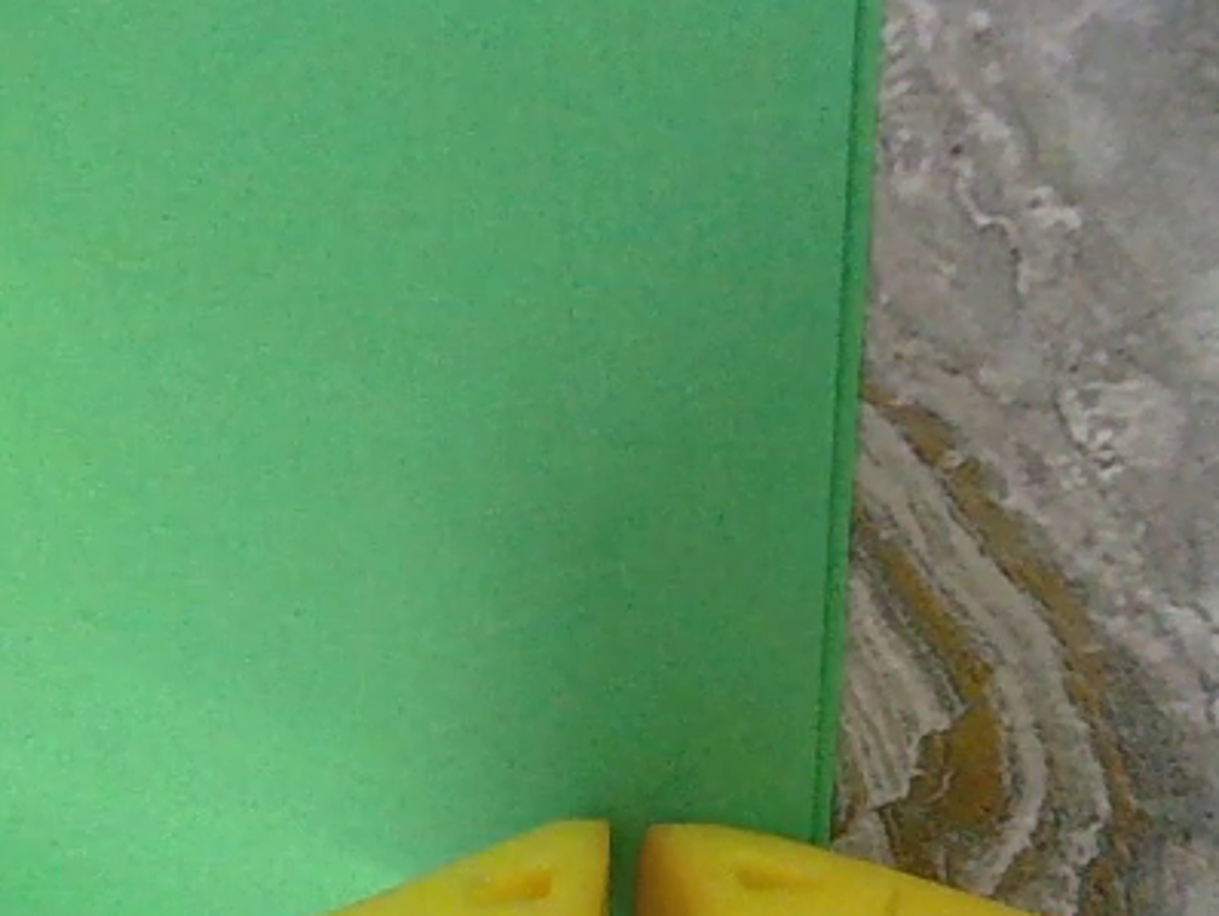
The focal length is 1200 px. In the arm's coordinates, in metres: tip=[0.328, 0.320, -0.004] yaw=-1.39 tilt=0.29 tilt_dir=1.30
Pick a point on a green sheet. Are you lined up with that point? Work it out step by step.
Green sheet: pixel (298, 111)
Where the gripper would land: (666, 871)
Error right in the image ~ -0.023 m
Error up in the image ~ 0.058 m
Image right, in the arm's axes = (cos(yaw), sin(yaw)) = (cos(-1.39), sin(-1.39)) = (0.180, -0.984)
Image up, in the arm's axes = (-sin(yaw), cos(yaw)) = (0.984, 0.180)
Move = error right * image right + error up * image up = -0.023 * (0.180, -0.984) + 0.058 * (0.984, 0.180) = (0.053, 0.033) m
Target = tip + move = (0.328, 0.320) + (0.053, 0.033) = (0.381, 0.353) m
Distance to move = sqrt(0.053**2 + 0.033**2) = 0.062 m
Lined up (within 0.02 m)? 0.062 >= 0.02, so no
